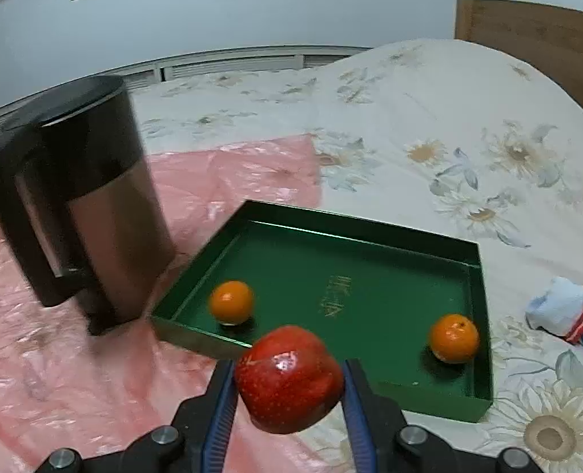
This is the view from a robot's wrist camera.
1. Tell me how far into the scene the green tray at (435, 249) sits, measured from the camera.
401 millimeters from the camera.
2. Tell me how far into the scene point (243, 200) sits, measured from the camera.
482 millimeters from the camera.
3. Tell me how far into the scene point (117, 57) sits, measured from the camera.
1677 millimeters from the camera.
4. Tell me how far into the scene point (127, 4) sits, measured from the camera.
1501 millimeters from the camera.
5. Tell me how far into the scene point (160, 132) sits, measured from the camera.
799 millimeters from the camera.
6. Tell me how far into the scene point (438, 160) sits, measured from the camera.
595 millimeters from the camera.
